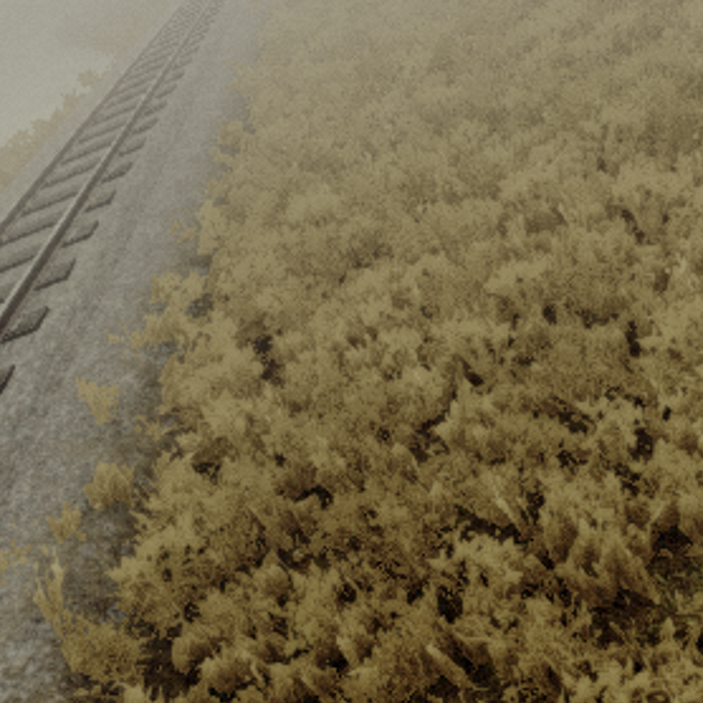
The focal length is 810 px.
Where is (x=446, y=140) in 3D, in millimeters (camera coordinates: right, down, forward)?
(1081, -2473, 9594)

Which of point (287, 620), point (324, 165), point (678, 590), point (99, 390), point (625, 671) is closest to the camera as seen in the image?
point (625, 671)

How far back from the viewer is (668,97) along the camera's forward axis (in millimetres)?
7774

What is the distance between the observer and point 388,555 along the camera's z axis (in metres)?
4.70

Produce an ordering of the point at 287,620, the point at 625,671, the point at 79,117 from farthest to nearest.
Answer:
1. the point at 79,117
2. the point at 287,620
3. the point at 625,671

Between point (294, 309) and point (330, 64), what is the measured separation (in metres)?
8.23

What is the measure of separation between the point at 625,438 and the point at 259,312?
4.11 metres

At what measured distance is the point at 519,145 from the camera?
930 cm

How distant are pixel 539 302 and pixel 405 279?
1195 millimetres

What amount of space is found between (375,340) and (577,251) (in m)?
1.91

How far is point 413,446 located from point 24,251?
25.4ft

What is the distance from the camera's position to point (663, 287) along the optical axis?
258 inches

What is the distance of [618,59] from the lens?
982 centimetres

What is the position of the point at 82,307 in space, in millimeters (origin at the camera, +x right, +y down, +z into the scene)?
(-3120, -511, 9144)

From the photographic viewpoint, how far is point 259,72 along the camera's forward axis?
50.5 feet

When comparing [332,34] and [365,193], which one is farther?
[332,34]

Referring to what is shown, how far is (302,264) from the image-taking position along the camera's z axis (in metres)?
8.86

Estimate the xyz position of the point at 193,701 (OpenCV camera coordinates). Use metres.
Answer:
(-0.92, 2.01, 4.58)

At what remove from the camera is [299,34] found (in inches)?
704

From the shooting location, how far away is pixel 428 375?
6.05 metres

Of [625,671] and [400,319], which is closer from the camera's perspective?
[625,671]

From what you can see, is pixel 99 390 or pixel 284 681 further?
pixel 99 390

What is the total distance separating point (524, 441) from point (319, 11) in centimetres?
1748
